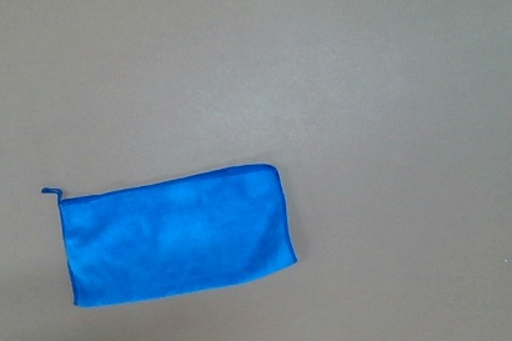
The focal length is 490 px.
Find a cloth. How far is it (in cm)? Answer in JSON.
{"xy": [207, 230], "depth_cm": 63.8}
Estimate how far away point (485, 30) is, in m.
0.606
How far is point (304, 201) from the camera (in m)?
0.633
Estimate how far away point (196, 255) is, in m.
0.642
